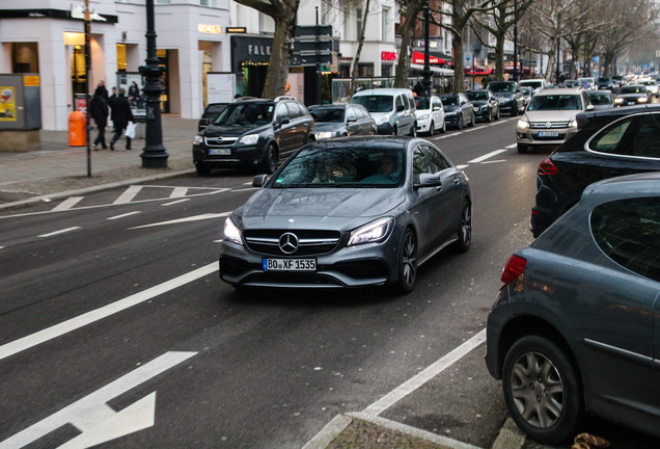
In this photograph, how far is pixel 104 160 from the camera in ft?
79.2

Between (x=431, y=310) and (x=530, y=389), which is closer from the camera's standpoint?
(x=530, y=389)

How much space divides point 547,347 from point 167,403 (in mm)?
2384

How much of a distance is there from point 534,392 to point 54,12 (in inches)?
1243

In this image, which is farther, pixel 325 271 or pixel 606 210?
pixel 325 271

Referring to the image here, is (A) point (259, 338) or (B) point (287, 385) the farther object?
(A) point (259, 338)

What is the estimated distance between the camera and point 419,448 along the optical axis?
188 inches

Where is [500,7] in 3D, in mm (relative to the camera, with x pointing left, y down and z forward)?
(-12493, -15835, 67562)

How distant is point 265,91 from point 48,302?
21525 mm

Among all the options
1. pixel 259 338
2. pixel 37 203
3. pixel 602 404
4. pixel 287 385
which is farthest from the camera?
pixel 37 203

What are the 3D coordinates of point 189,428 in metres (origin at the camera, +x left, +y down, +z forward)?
(0.81, 1.17, 5.31)

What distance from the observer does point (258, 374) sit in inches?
247

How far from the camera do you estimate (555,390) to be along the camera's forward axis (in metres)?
4.79

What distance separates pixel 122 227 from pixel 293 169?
4828 mm

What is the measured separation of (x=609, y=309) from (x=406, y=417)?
1.49 meters

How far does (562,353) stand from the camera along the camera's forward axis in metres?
4.75

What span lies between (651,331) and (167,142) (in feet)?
88.9

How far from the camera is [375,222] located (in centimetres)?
823

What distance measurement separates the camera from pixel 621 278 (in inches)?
175

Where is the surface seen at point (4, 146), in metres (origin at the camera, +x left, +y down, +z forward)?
(8.89, -2.14, 25.22)

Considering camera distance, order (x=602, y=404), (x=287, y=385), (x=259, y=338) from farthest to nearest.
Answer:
(x=259, y=338) > (x=287, y=385) > (x=602, y=404)

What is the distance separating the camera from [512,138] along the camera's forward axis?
32.8m

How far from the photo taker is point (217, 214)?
14570mm
